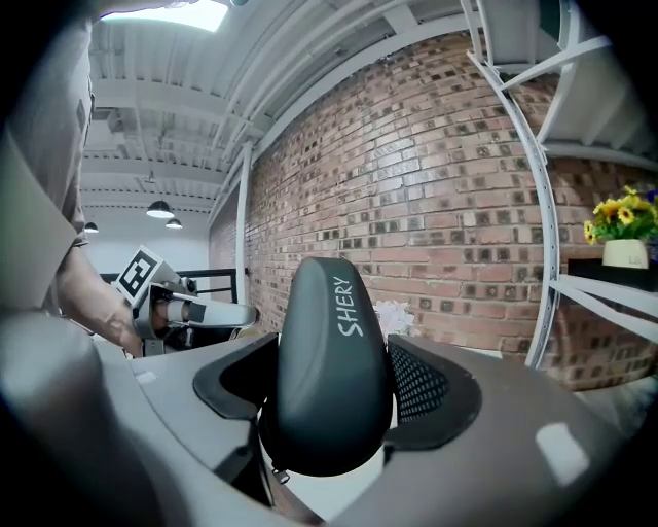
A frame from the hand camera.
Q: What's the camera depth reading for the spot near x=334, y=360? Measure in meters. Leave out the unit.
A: 0.063
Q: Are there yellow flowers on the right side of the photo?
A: Yes, there are yellow flowers on the right.
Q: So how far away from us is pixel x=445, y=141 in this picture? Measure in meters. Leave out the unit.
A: 0.430
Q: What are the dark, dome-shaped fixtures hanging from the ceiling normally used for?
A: They are normally used to light up a room.
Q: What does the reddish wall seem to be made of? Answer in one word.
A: Brick
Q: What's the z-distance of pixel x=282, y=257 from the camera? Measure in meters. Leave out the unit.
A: 1.209
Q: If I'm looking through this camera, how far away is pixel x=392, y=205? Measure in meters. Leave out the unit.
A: 0.607
